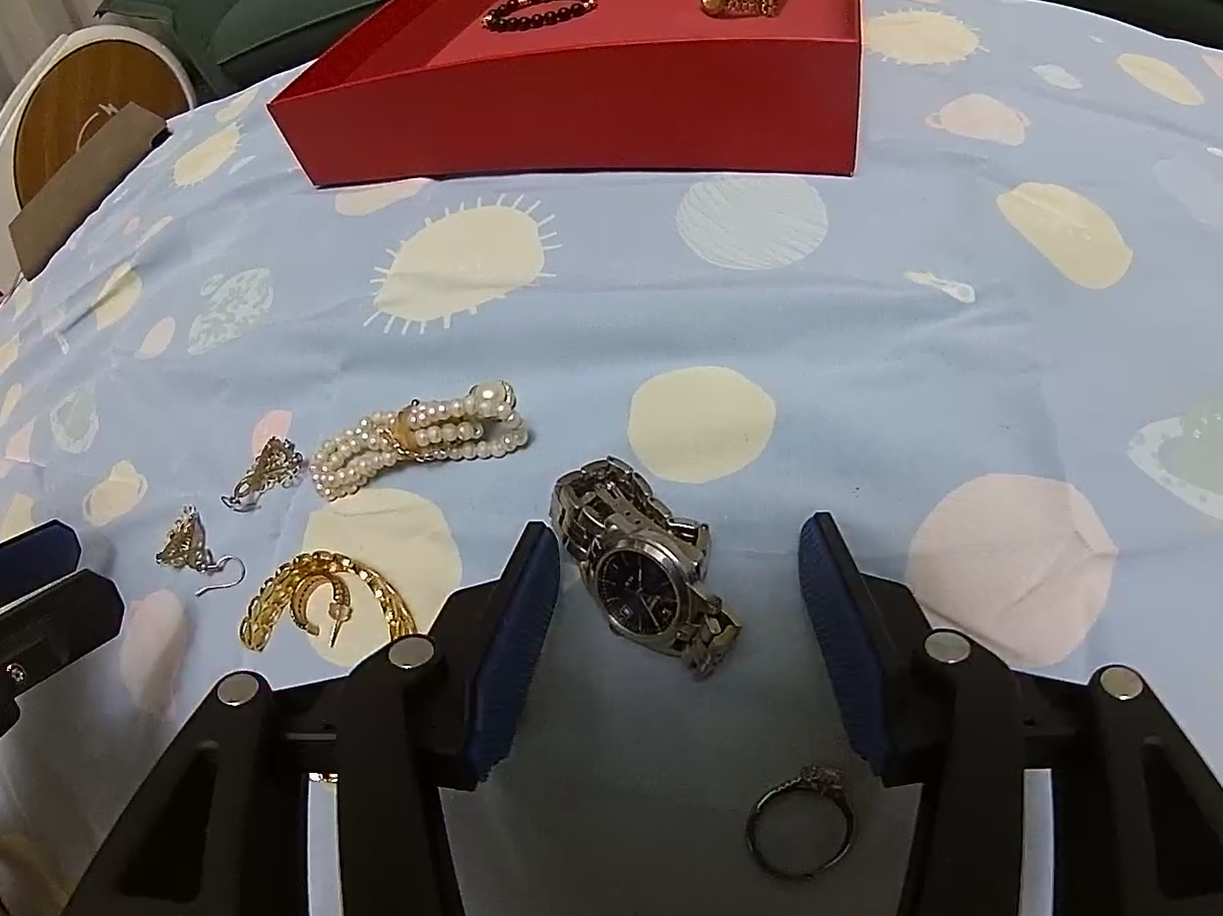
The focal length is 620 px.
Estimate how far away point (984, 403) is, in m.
0.135
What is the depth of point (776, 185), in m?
0.191
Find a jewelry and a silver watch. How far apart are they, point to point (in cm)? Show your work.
Jewelry: at (482, 423), depth ≈ 15.0 cm
Silver watch: at (643, 560), depth ≈ 11.4 cm
Offset in the image plane ≈ 4.8 cm
Depth offset = 15.0 - 11.4 = 3.6 cm
Straight-line distance = √(offset in the image plane² + depth offset²) = √(4.8² + 3.6²) = 6.0 cm
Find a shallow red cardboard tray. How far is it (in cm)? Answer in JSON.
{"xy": [643, 80], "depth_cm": 17.7}
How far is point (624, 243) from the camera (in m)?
0.186
